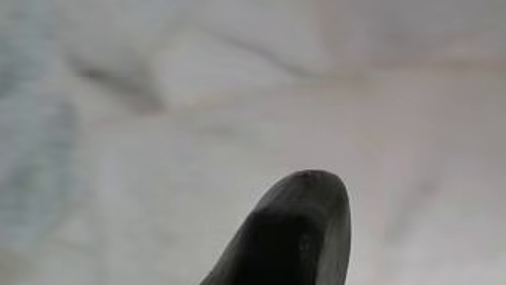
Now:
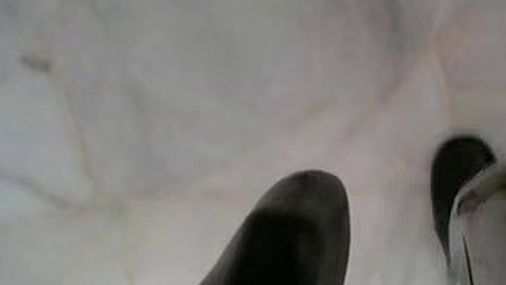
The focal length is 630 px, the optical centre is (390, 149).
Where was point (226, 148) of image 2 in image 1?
[473, 18]
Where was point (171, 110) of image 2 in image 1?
out of view
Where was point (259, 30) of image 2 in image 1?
out of view
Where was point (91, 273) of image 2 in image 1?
[325, 145]
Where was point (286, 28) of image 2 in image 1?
out of view
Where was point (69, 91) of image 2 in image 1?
out of view
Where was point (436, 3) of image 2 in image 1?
out of view
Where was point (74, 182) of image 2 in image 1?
[313, 51]
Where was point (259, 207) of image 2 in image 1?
on the gripper
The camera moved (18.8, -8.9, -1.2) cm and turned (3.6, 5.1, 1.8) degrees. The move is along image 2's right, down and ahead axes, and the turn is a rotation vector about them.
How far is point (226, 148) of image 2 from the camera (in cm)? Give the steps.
Same point in image 1: (473, 18)
Lens distortion: small
With the camera's turn undone = (473, 18) rotated by (-3.6, -5.1, -1.8) degrees = (412, 58)
Parallax in x = 412 - 226 = 186 px
Pixels from centre = 412 - 390 = 22 px
Depth = (focal length * move right - pixels from centre * move ahead) / parallax = (630 * 18.8 - 22 * (-1.2)) / 186 = (11844 - (-26.4)) / 186 = 11870.4 / 186 = 63.8 cm
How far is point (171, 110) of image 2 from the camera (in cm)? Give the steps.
Same point in image 1: out of view, so can't triangulate
Depth ≈ 63.0 cm
